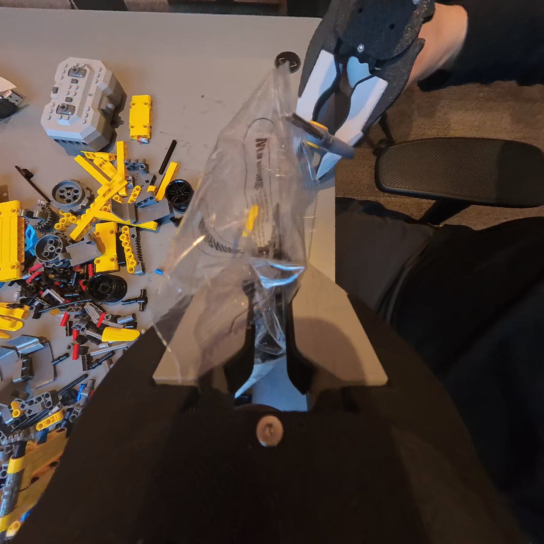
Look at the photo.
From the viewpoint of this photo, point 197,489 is 4.2 cm away.
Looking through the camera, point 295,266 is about 8.6 cm away.
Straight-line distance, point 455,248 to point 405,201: 82.1 cm.
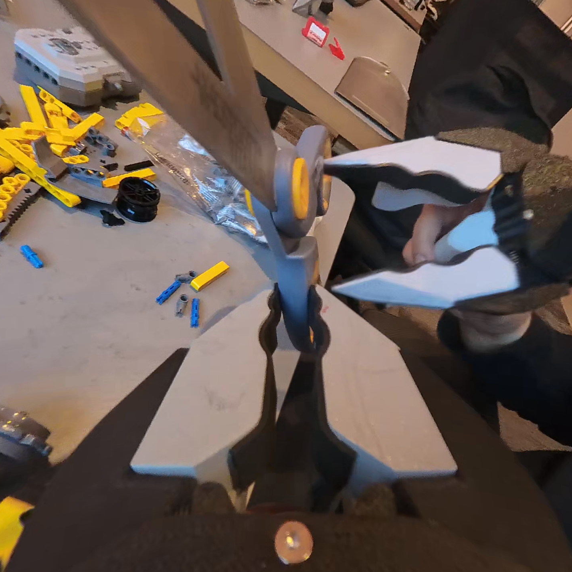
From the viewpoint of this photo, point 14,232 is 22.4 cm away.
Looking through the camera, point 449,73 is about 99.2 cm away.
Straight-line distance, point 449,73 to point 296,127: 50.3 cm.
